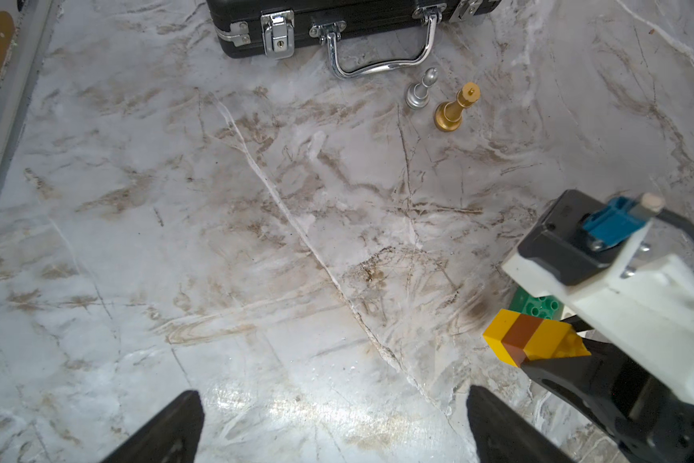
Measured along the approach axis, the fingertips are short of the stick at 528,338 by 0.095 metres.
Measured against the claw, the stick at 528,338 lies right.
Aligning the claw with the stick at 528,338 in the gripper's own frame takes 0.151 metres to the right and 0.064 metres down.
